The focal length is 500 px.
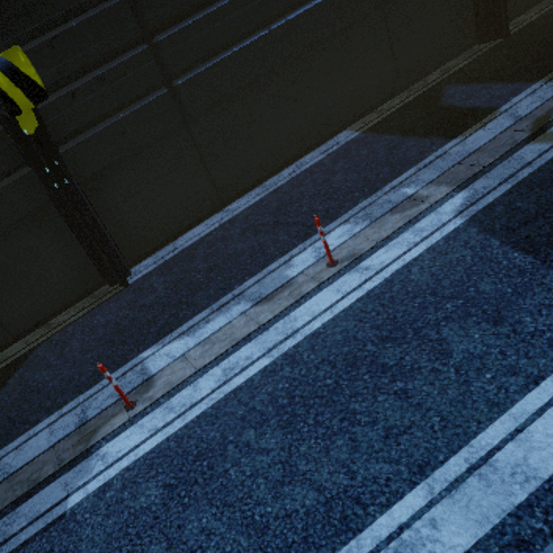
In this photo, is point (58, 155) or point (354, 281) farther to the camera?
point (58, 155)

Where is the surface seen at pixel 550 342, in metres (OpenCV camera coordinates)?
(3.00, 0.77, 6.02)

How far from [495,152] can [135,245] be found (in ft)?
25.2

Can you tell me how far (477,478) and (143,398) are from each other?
475 centimetres

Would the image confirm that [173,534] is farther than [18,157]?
No

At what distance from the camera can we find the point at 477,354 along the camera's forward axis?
6.20 meters

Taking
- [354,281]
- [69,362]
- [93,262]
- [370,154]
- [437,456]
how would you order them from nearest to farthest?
[437,456], [354,281], [69,362], [93,262], [370,154]

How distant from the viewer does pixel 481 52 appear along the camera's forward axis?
48.1ft

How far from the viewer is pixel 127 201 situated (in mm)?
11372

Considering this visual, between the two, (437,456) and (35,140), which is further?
(35,140)

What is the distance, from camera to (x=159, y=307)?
9707 millimetres

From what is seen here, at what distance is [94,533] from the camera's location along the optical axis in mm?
5743

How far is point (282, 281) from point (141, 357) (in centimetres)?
283

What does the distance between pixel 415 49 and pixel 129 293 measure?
10.1 meters

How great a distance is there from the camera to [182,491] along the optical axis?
587 cm

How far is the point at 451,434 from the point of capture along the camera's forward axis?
17.8 ft

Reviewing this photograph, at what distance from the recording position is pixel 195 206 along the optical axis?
12.3 metres

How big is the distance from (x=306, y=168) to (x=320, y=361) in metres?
6.86

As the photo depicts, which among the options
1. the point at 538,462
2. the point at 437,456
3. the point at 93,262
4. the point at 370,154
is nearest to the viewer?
the point at 538,462

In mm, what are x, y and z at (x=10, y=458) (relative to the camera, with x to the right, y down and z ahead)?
(-4328, 2961, 7445)

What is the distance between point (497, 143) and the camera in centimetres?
1019

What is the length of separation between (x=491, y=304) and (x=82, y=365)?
683 centimetres

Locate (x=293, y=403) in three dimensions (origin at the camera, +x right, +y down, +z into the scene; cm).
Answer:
(19, 167, 648)
